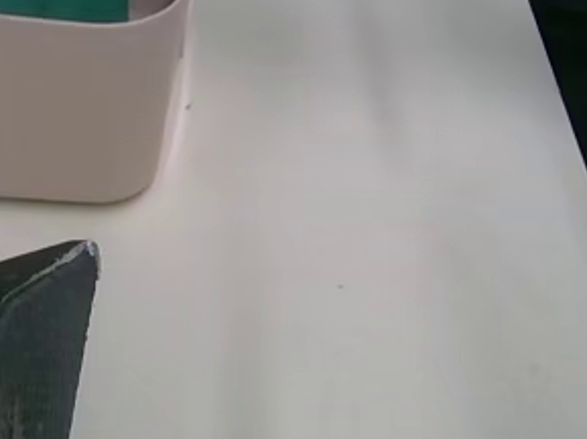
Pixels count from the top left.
> From where the camera stands, is the surface at <378, 157> or the surface at <39, 192> closer? Reply in plain English.
Between the surface at <378, 157> and the surface at <39, 192>, the one that comes first in depth is the surface at <39, 192>.
> Calculate the distance from the surface at <356, 194> to the surface at <478, 31>. Measure in centimeters. Reply in plain English.
Measured point to point, the surface at <356, 194> and the surface at <478, 31> are 17.8 centimeters apart.
> What's the difference between how far the surface at <356, 194> is and how far the surface at <41, 415> is from the camera? Measure in centimeters. Reply in plain English.
Along the optical axis, the surface at <356, 194> lies beyond the surface at <41, 415> by 29.4 centimeters.
> Range to the surface at <455, 269>? Measure in centimeters. Reply in plain English.
From where the picture was taken, the surface at <455, 269> is about 34.3 centimeters away.
